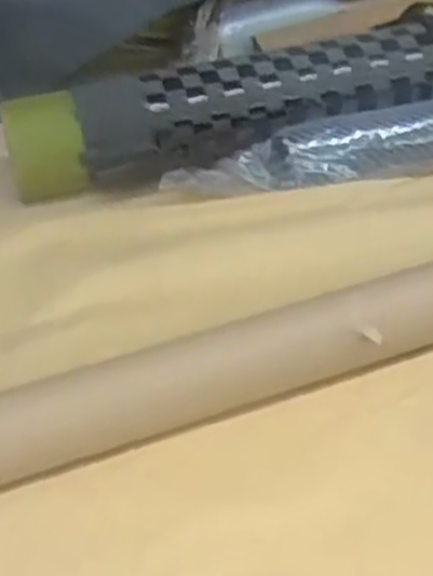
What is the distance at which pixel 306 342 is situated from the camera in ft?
1.894

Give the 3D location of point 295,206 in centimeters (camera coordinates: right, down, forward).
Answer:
(7.0, -7.3, 74.9)

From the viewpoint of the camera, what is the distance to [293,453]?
1.855ft

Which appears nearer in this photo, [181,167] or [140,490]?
[140,490]

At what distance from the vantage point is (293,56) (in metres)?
0.803

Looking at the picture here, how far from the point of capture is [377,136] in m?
0.792

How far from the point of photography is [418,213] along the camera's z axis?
73.8cm

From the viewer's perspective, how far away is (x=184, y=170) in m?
0.774

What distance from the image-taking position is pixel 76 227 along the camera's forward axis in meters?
0.735

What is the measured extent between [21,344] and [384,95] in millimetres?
422

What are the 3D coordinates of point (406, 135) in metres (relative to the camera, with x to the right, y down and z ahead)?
(0.182, -0.147, 0.807)

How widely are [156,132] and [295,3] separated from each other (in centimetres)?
32.0

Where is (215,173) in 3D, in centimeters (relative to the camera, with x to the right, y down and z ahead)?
(-0.1, -10.7, 77.9)

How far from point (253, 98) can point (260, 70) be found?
0.029 meters

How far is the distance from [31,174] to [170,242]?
15.8cm

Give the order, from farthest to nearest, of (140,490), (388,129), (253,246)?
(388,129) > (253,246) > (140,490)

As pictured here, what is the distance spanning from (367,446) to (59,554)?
0.213 metres

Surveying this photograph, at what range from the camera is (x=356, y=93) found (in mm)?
813

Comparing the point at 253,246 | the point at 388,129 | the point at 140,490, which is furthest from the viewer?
the point at 388,129

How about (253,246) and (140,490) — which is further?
(253,246)

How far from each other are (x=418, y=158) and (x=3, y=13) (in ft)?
1.628

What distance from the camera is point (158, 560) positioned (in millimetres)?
518
